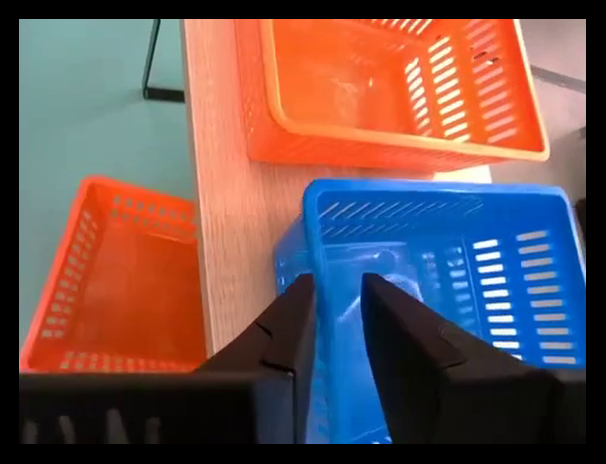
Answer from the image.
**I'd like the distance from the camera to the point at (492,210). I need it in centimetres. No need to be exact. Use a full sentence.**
The distance from the camera to the point at (492,210) is 18cm.

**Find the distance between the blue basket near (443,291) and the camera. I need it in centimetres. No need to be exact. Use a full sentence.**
Along the camera's viewing axis, the blue basket near (443,291) is 20cm out.

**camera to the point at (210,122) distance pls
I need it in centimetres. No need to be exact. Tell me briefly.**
The point at (210,122) appears at a camera distance of 17cm.

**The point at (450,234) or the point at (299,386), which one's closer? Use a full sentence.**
Comparing how far the point at (299,386) and the point at (450,234) are from the camera, the nearer is the point at (299,386).

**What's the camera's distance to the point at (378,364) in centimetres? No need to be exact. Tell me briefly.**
The camera is separated from the point at (378,364) by 9cm.

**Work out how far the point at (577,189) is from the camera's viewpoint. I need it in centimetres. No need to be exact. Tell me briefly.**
The scene depth at the point at (577,189) is 207cm.

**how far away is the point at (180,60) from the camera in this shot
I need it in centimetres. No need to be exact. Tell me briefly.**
Measured from the camera, the point at (180,60) is 32cm away.

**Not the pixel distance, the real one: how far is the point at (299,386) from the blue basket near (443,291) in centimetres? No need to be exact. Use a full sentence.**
Measured in 3D, the distance from the point at (299,386) to the blue basket near (443,291) is 15cm.

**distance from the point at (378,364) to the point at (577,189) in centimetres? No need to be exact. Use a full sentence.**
The direct distance between the point at (378,364) and the point at (577,189) works out to 249cm.

